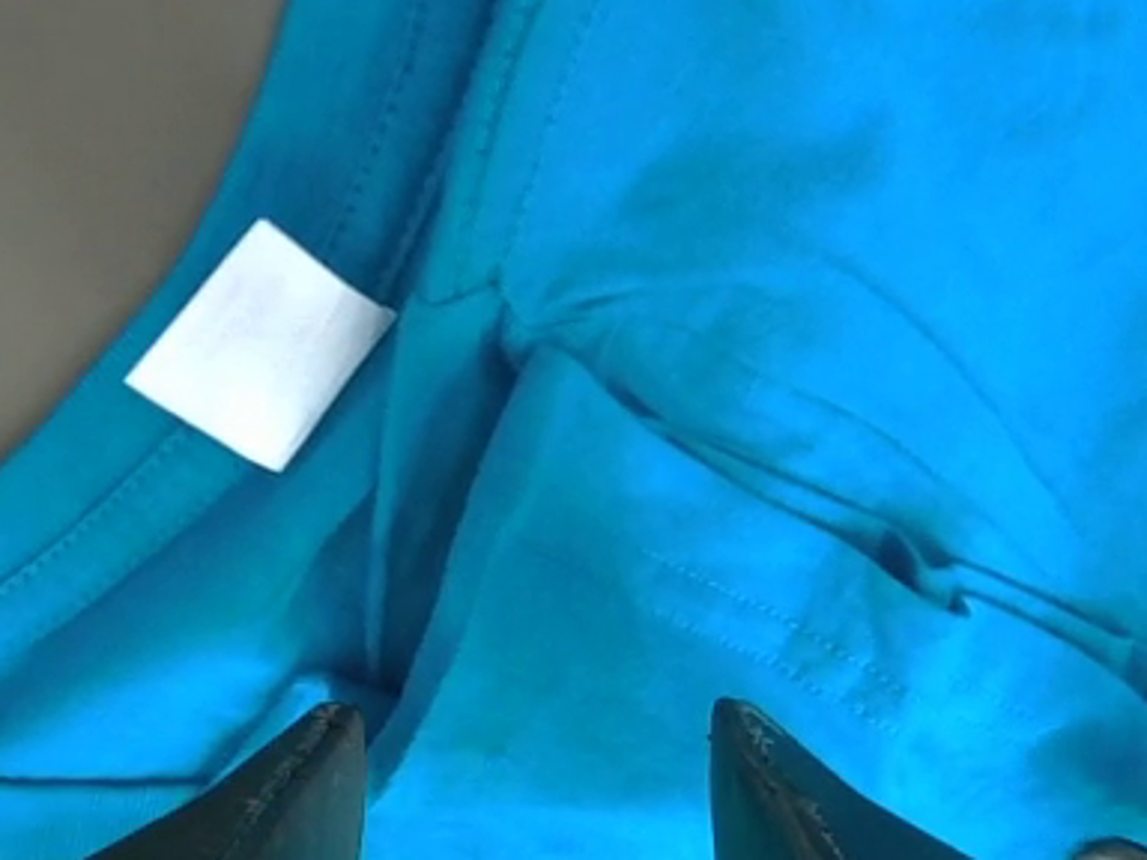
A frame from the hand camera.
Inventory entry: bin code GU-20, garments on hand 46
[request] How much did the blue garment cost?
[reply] Can't tell the price of the garment from a photo.
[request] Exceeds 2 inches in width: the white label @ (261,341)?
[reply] No.
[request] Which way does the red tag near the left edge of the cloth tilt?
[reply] The tag there is white, not red, and it sits diagonally with its corners pointing roughly up, down, left and right.
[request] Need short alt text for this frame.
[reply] Gripper over crumpled blue fabric
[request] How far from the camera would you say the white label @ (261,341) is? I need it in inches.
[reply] 5.4 inches.
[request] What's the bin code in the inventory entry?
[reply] The bin code is GU-20.
